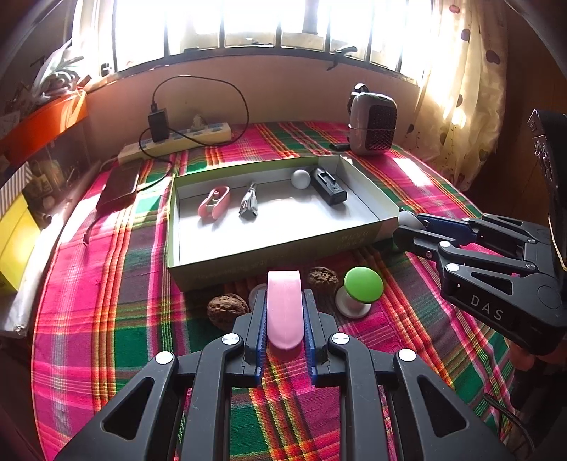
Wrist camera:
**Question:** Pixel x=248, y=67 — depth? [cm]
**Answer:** 40.6 cm

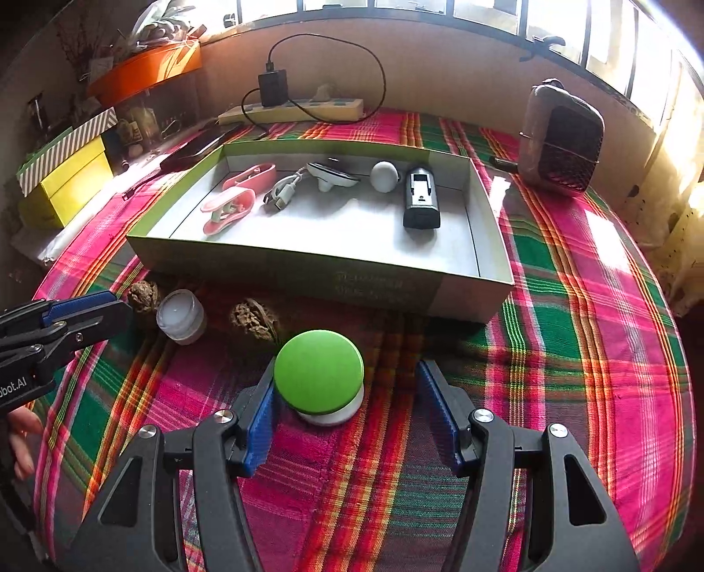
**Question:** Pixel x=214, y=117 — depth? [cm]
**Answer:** 48.5 cm

